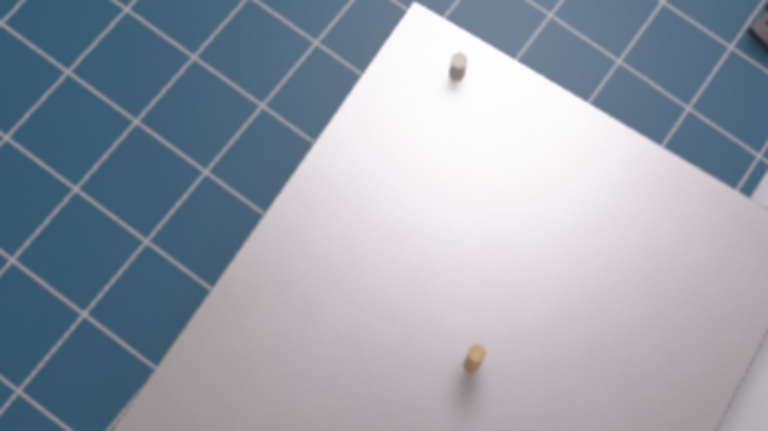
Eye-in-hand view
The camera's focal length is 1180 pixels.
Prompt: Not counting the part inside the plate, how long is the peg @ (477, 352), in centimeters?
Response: 2.0 centimetres

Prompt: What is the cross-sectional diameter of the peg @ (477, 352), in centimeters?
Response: 0.5 centimetres

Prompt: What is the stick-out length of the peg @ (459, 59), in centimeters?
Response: 1.0 centimetres

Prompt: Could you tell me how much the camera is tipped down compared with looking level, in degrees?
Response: 74°

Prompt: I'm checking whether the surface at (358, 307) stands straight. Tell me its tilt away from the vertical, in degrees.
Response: 90°

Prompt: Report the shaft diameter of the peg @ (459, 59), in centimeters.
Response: 0.6 centimetres

